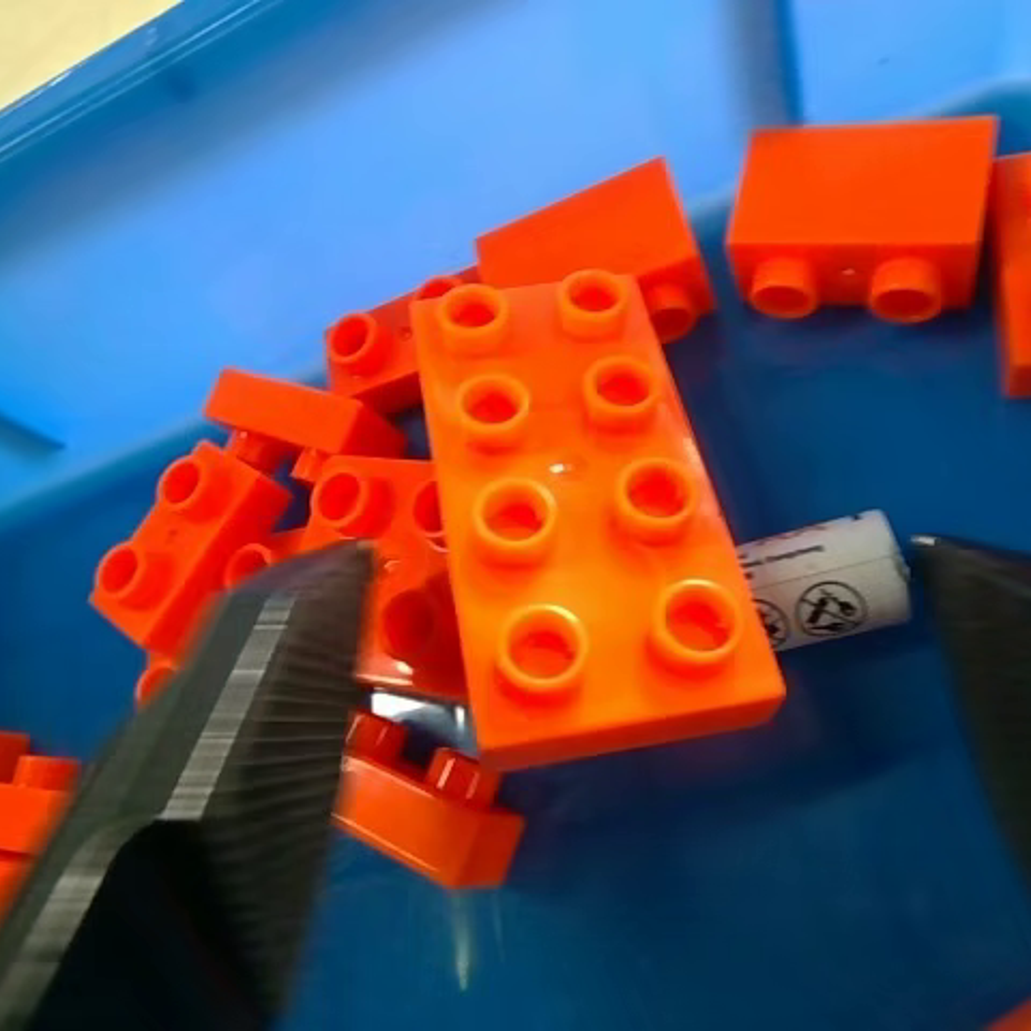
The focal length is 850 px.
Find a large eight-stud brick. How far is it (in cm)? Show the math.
Location: (583, 518)
Endpoints: (445, 535), (714, 492)
Span in the image = sqrt((714 - 445)^2 + (535 - 492)^2) = 272 px
Actual span ≈ 2.9 cm
Distance from the camera = focal length * actual span / span in the image = 850 * 2.9 / 272 = 9.1 cm
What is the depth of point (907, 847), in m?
0.094
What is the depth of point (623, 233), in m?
0.116
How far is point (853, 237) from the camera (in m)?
0.106
